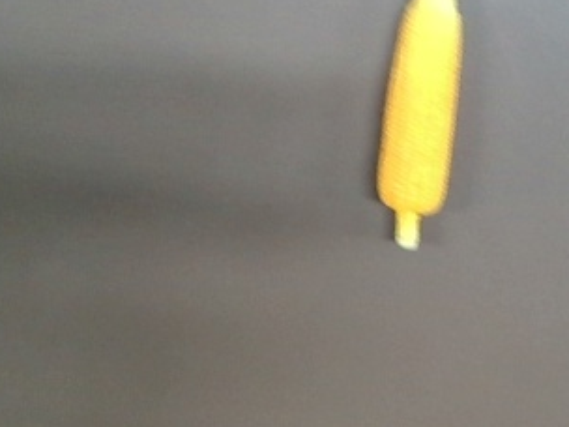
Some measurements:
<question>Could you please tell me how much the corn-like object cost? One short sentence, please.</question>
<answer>I'm sorry, but I can't tell its price from the photo.</answer>
<question>Measure point (442, 27) to the corn at (423, 102), straight line. In millimeters, please.</question>
<answer>About 54 millimetres apart.</answer>
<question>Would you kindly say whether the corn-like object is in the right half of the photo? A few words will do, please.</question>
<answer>Yes, it is.</answer>
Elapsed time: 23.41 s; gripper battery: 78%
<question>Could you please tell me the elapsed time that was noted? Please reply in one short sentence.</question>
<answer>The elapsed time noted is 23.41 s.</answer>
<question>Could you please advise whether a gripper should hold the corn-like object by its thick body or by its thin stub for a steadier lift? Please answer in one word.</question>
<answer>Body</answer>
<question>what depth is the corn at (423, 102) at
In millimeters, please.</question>
<answer>Estimated at 507 millimetres.</answer>
<question>What distance separates point (545, 291) from the camera? In millimeters, please.</question>
<answer>570 millimetres, roughly.</answer>
